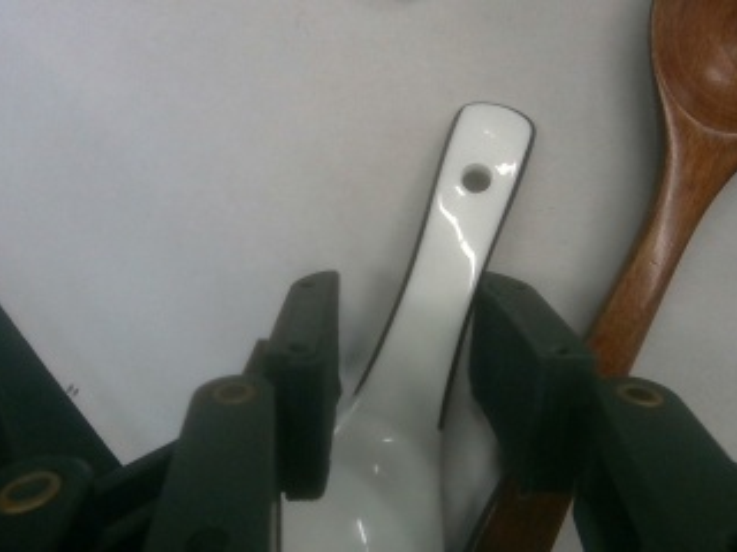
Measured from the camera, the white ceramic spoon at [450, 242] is 9.9 cm away.
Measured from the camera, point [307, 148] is 11.7 cm away.
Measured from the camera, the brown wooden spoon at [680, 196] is 9.5 cm away.
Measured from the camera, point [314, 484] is 7.3 cm away.
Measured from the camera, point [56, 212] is 12.5 cm away.
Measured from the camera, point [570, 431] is 6.9 cm away.
